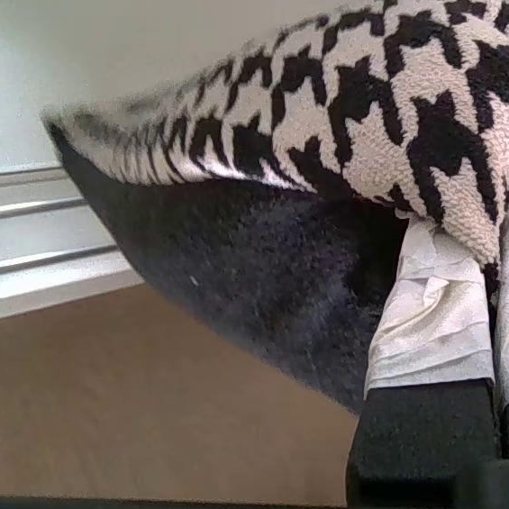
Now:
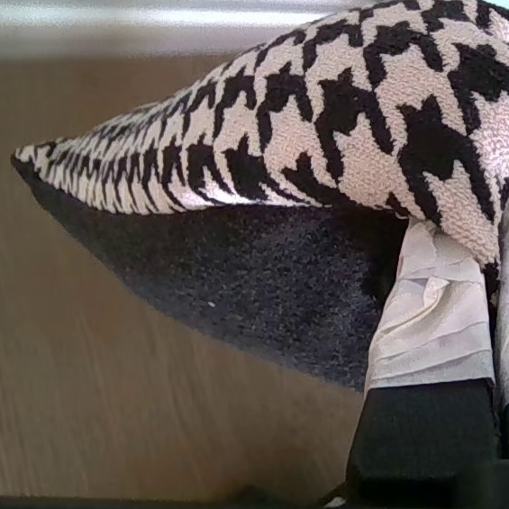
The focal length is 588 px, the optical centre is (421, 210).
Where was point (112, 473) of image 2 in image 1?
out of view
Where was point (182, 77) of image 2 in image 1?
hidden
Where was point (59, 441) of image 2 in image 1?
out of view
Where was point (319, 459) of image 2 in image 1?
out of view
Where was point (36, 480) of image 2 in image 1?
out of view
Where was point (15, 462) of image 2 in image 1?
out of view
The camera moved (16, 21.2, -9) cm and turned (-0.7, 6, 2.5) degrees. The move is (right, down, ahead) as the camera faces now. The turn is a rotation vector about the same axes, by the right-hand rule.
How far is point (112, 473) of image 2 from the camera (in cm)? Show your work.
Same point in image 1: out of view, so can't triangulate
Depth by eye ~ 62.9 cm
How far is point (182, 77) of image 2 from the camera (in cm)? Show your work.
Same point in image 1: hidden, so can't triangulate
Depth by eye ~ 74.9 cm
